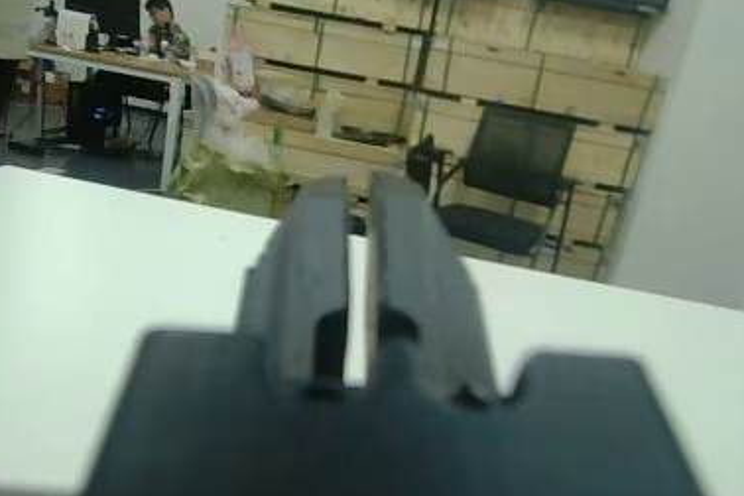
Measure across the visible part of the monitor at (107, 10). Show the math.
Real span: about 48.0 cm
Edge pixels: (65, 1), (138, 17)
Span in pixels = sqrt((138 - 65)^2 + (17 - 1)^2) = 75 px
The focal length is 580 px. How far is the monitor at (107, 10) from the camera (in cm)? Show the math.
Depth = focal length * real span / span in pixels = 580 * 48.0 / 75 = 371.2 cm
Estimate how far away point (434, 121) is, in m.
3.002
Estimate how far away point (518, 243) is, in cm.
251.1
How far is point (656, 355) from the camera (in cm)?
50.6
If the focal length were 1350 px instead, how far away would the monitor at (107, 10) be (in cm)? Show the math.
Depth = focal length * real span / span in pixels = 1350 * 48.0 / 75 = 864.0 cm
